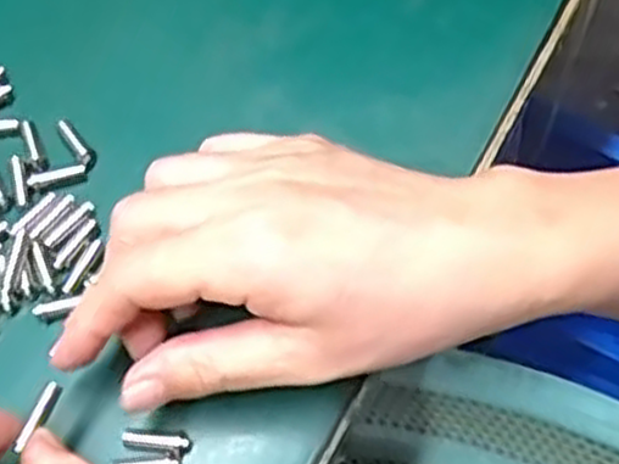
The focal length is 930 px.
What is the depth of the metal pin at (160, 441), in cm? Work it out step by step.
Endpoints: (121, 440), (191, 445)
True size ≈ 2.3 cm
Apparent size = √((191 - 121)² + (445 - 440)²) = 70 px
Distance from the camera = focal length × true size / apparent size = 930 × 2.3 / 70 = 30.6 cm
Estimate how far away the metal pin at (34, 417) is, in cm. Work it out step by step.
Endpoints: (57, 383), (17, 455)
True size ≈ 2.4 cm
Apparent size = √((57 - 17)² + (455 - 383)²) = 82 px
Distance from the camera = focal length × true size / apparent size = 930 × 2.4 / 82 = 27.2 cm
